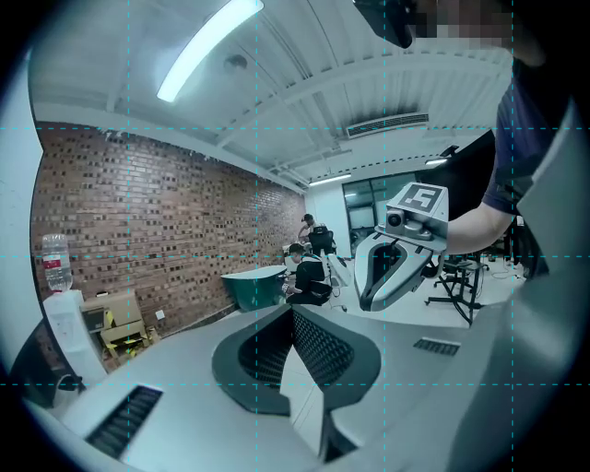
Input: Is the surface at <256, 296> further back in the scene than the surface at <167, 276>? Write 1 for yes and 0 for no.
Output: 1
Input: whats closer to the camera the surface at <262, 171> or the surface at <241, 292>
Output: surface at <241, 292>
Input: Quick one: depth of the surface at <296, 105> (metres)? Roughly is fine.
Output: 1.6
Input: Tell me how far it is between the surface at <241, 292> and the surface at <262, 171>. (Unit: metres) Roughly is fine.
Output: 2.5
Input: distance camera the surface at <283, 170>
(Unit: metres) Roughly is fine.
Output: 3.2
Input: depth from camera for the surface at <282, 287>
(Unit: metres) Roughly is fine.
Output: 2.1
